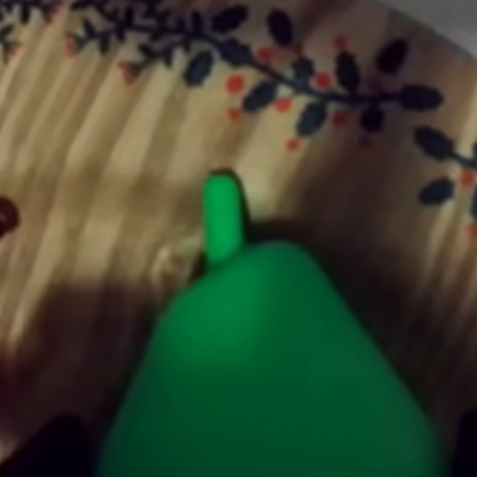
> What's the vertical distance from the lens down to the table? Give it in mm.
142mm
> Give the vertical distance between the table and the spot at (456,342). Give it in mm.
0mm
